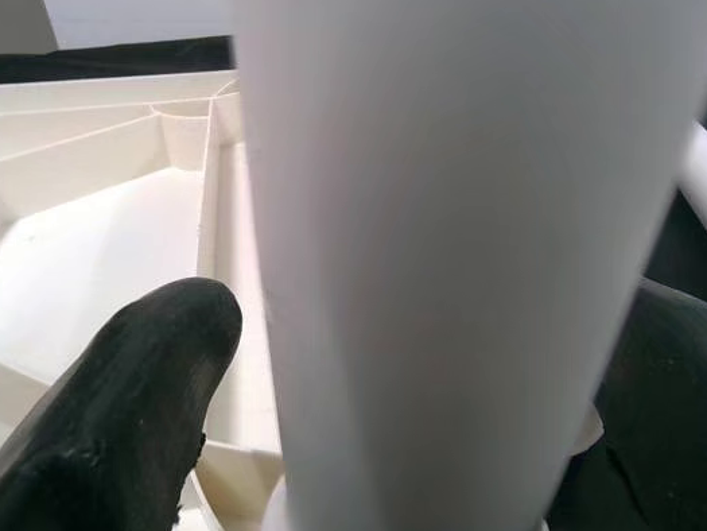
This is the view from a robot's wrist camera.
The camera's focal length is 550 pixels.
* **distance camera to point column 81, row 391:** 6.3 centimetres
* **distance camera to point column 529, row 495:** 7.4 centimetres
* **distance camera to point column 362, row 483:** 6.7 centimetres
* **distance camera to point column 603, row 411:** 8.3 centimetres
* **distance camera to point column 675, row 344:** 7.0 centimetres
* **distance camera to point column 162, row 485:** 6.9 centimetres
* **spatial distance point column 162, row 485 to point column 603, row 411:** 6.4 centimetres
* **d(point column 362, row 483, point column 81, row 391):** 3.5 centimetres
